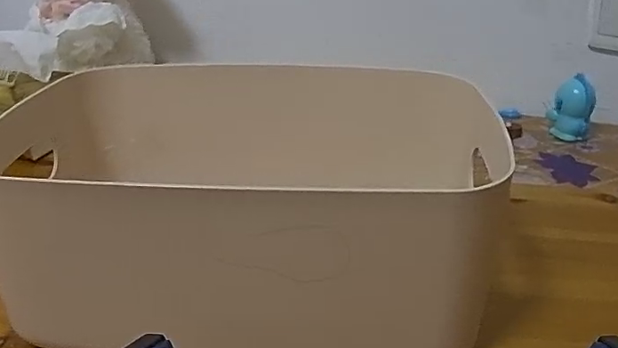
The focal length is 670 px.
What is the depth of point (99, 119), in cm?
47.0
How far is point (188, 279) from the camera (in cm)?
30.8
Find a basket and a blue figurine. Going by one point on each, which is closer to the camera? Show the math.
Basket: pixel (263, 216), depth ≈ 29.1 cm
Blue figurine: pixel (574, 100), depth ≈ 68.7 cm
Compare the depths: 29.1 < 68.7
Closer: basket
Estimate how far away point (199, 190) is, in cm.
28.4
